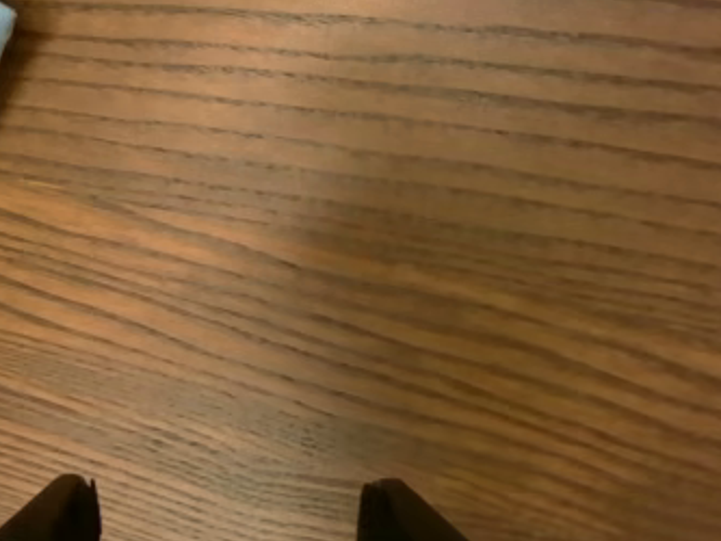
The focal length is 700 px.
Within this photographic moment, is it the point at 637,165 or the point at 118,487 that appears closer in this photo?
the point at 637,165

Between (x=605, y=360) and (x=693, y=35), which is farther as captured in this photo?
(x=605, y=360)

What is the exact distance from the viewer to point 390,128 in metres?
0.205

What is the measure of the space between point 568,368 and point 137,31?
0.161 m

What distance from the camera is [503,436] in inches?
8.94

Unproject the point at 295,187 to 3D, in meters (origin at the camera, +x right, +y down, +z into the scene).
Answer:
(-0.020, -0.025, 0.209)

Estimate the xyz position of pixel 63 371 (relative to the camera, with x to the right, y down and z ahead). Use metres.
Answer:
(-0.099, 0.034, 0.223)

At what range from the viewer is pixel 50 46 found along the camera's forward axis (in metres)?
0.197

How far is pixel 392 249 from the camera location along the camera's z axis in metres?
0.213

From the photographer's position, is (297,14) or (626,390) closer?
(297,14)

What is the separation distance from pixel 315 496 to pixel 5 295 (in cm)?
12.2

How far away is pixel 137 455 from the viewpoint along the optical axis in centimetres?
23.0

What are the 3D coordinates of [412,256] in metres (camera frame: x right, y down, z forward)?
(0.014, -0.004, 0.213)

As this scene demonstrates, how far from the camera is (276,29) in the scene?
19.7 cm

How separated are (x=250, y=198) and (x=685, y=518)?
0.533 ft

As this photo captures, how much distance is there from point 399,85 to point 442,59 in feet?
0.044

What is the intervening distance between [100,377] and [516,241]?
13.7cm

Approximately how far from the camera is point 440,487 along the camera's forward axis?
23.2cm

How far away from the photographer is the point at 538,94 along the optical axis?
20.3cm

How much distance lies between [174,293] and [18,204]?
0.058m

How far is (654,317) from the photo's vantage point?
0.715ft
